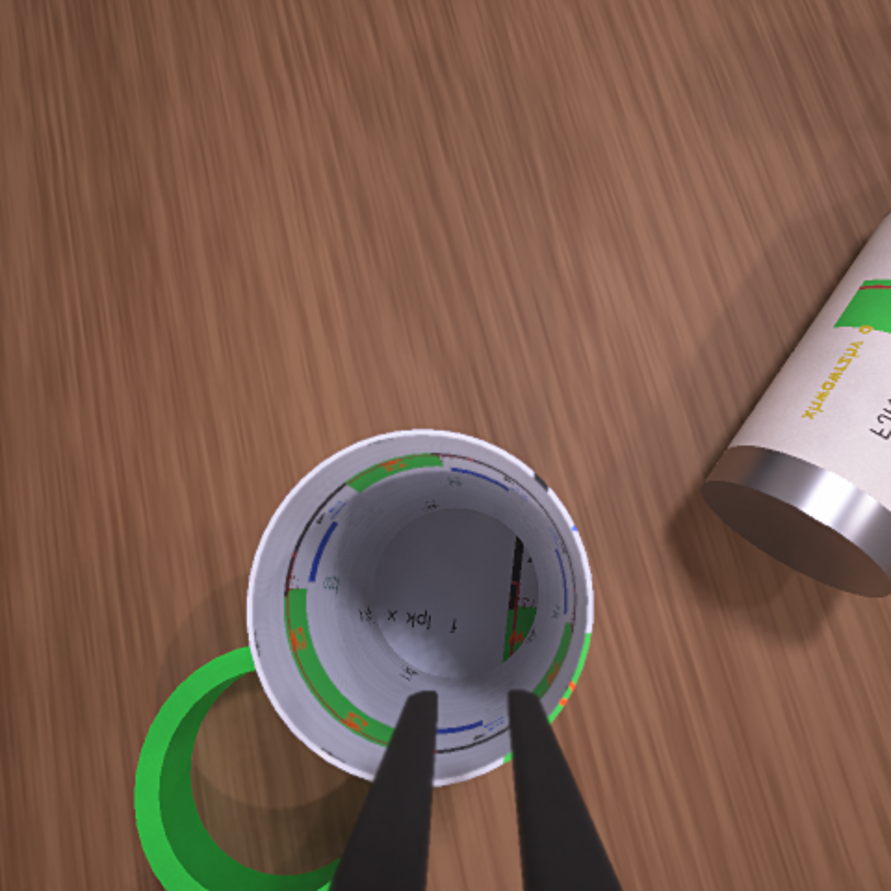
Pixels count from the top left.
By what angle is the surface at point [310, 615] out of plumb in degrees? 1
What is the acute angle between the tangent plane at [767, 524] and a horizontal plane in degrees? 90
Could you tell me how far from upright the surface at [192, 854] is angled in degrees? 0
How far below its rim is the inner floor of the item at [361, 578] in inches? 4.8
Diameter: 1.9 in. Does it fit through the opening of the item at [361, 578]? yes
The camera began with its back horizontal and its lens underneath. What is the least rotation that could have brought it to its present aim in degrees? 13
